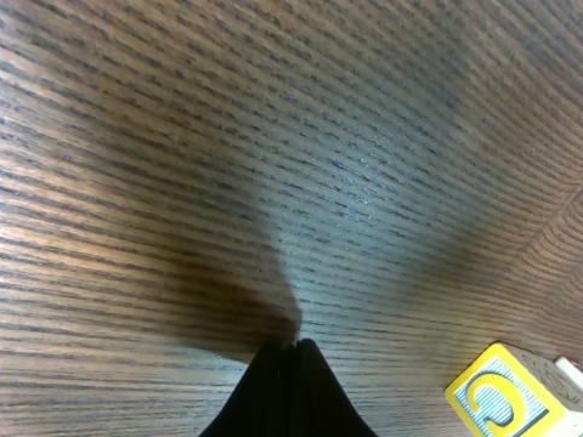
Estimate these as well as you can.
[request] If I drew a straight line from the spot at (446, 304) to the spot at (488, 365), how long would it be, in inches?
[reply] 1.8 inches
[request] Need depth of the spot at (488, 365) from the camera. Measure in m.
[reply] 0.140 metres
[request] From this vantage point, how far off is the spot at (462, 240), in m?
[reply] 0.101 metres
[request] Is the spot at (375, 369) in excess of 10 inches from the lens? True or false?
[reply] false
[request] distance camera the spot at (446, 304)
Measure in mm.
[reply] 115 millimetres
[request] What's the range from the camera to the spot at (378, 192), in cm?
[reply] 8.2 centimetres
